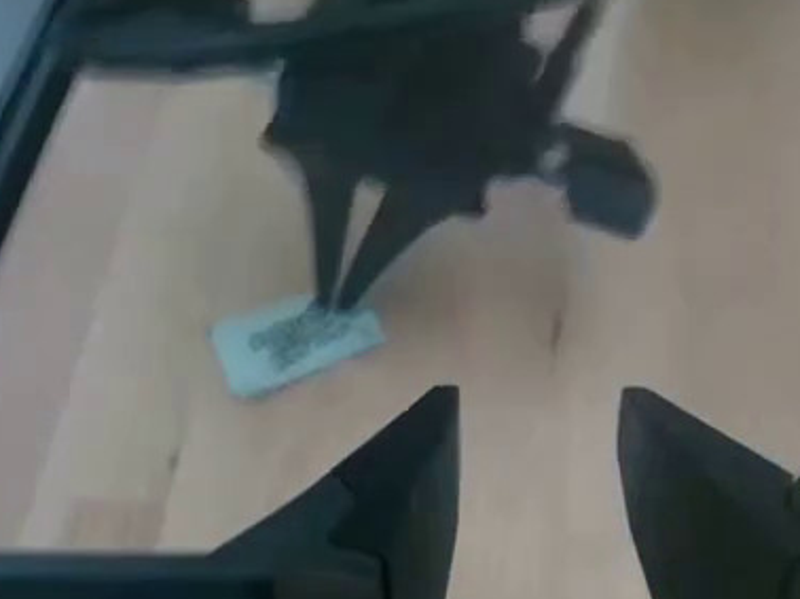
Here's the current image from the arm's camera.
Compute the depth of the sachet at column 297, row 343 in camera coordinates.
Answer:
About 10.7 in
